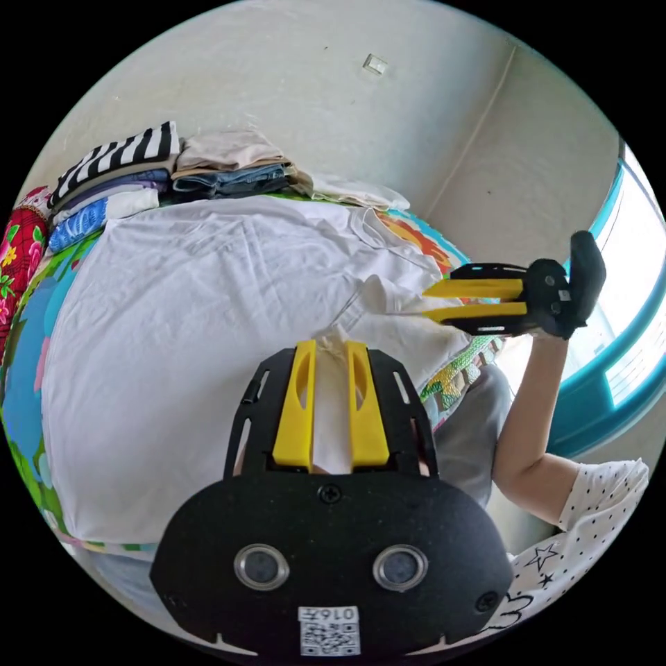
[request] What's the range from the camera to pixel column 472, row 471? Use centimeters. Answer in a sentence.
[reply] Measured from the camera, pixel column 472, row 471 is 30.3 centimeters away.
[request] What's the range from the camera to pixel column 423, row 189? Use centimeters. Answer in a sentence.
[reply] Measured from the camera, pixel column 423, row 189 is 134.7 centimeters away.
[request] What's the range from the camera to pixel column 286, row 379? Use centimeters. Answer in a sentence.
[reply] Measured from the camera, pixel column 286, row 379 is 9.1 centimeters away.
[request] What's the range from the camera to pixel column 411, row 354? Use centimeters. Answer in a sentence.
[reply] Measured from the camera, pixel column 411, row 354 is 27.2 centimeters away.
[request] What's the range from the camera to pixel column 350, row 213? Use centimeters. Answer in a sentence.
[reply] Measured from the camera, pixel column 350, row 213 is 49.7 centimeters away.
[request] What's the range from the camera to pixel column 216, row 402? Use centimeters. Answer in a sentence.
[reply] Measured from the camera, pixel column 216, row 402 is 17.7 centimeters away.
